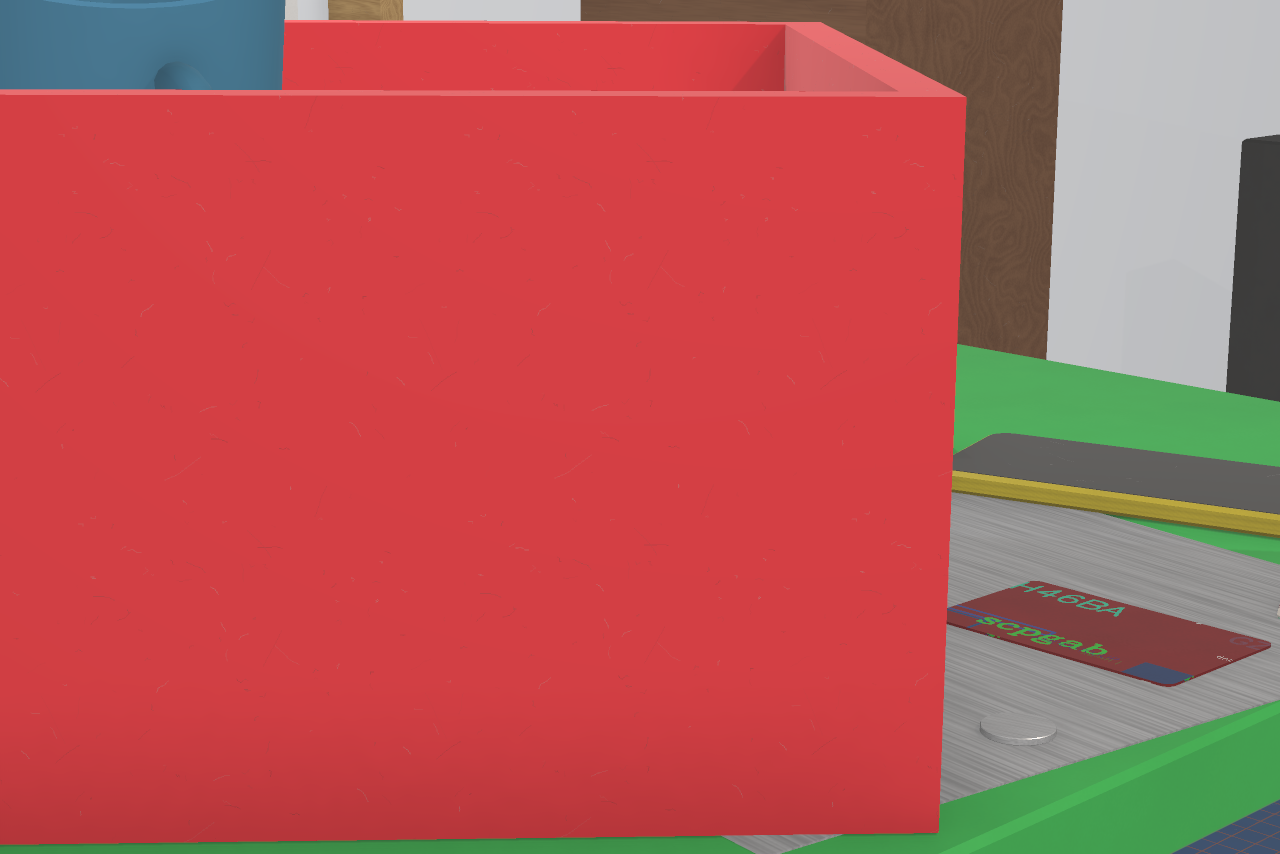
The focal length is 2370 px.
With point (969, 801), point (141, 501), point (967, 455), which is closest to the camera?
point (141, 501)

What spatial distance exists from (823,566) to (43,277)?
18.3cm

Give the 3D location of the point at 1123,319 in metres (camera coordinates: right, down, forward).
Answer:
(0.871, -0.194, 4.270)

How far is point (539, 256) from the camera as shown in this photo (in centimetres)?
51.5

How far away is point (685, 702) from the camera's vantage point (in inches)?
21.26

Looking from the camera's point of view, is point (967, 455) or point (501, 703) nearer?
point (501, 703)

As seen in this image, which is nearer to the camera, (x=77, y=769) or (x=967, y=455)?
(x=77, y=769)

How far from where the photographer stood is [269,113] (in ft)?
1.66

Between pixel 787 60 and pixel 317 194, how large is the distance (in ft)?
0.89

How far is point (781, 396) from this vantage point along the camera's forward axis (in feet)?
1.72

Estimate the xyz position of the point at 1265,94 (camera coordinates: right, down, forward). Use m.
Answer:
(1.146, -0.609, 4.341)

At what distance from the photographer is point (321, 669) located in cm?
53.4

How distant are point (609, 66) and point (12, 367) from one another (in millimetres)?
287

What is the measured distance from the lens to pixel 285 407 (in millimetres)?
520

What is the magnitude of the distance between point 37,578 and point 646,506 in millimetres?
136

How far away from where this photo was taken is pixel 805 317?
1.709 ft

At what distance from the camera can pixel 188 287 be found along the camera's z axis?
0.51 m

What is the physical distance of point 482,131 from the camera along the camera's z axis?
0.51m

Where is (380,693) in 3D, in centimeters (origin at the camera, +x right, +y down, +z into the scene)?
(-5.9, 6.0, 53.6)

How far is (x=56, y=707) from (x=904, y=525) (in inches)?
7.68

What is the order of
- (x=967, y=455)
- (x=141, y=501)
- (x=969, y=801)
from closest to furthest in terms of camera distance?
(x=141, y=501), (x=969, y=801), (x=967, y=455)

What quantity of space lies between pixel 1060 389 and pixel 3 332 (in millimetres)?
606
